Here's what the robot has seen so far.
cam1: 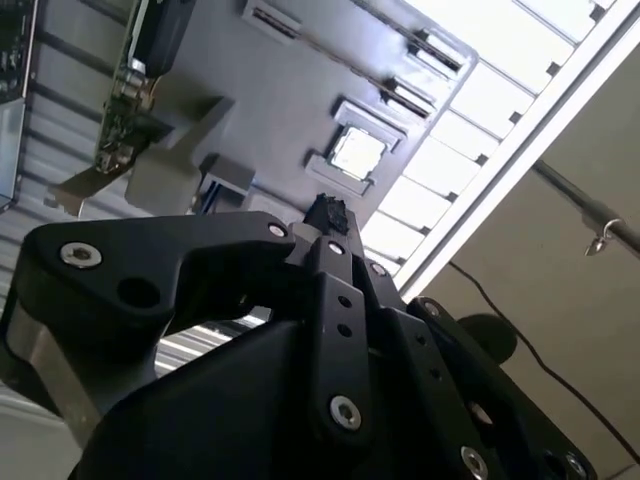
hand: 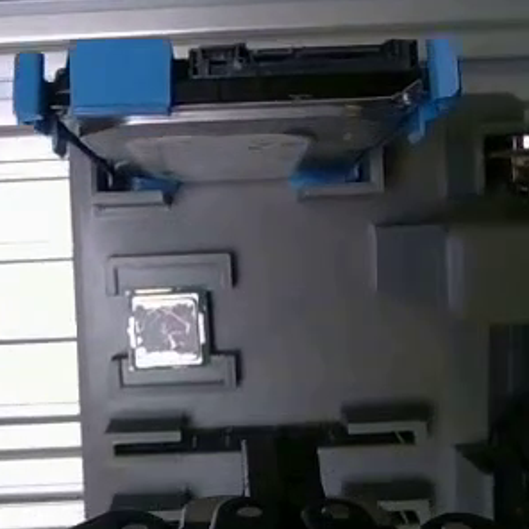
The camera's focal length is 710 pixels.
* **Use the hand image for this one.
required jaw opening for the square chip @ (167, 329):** 3.6 cm
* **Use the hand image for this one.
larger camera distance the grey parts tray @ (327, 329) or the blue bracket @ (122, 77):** The grey parts tray
